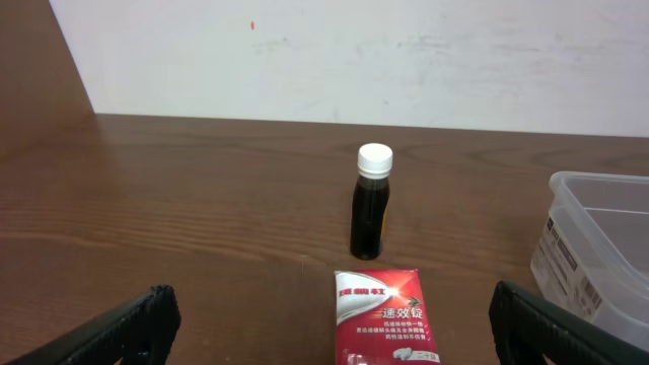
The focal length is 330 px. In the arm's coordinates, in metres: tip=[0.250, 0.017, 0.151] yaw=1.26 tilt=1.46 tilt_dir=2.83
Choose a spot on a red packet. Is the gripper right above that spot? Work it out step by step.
Red packet: at (385, 314)
Where the gripper would land: below the image
Offset right in the image: about 0.045 m
Offset up in the image: about 0.087 m
Image right, in the arm's axes = (cos(yaw), sin(yaw)) = (cos(1.26), sin(1.26)) = (0.306, 0.952)
Image up, in the arm's axes = (-sin(yaw), cos(yaw)) = (-0.952, 0.306)
Move = offset right * image right + offset up * image up = 0.045 * (0.306, 0.952) + 0.087 * (-0.952, 0.306) = (-0.069, 0.069) m
New position = tip + move = (0.250, 0.017) + (-0.069, 0.069) = (0.181, 0.086) m
Length of the move = sqrt((-0.069)^2 + 0.069^2) = 0.098 m
Lined up (within 0.02 m)? 0.098 >= 0.02, so no
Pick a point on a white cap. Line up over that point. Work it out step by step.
White cap: at (374, 159)
Where the gripper would land: below the image
Offset right in the image: about 0.041 m
Offset up in the image: about 0.181 m
Image right, in the arm's axes = (cos(yaw), sin(yaw)) = (cos(1.26), sin(1.26)) = (0.306, 0.952)
Image up, in the arm's axes = (-sin(yaw), cos(yaw)) = (-0.952, 0.306)
Move = offset right * image right + offset up * image up = 0.041 * (0.306, 0.952) + 0.181 * (-0.952, 0.306) = (-0.160, 0.094) m
New position = tip + move = (0.250, 0.017) + (-0.160, 0.094) = (0.090, 0.111) m
Length of the move = sqrt((-0.160)^2 + 0.094^2) = 0.186 m
Lined up already (within 0.02 m)? 0.186 >= 0.02, so no
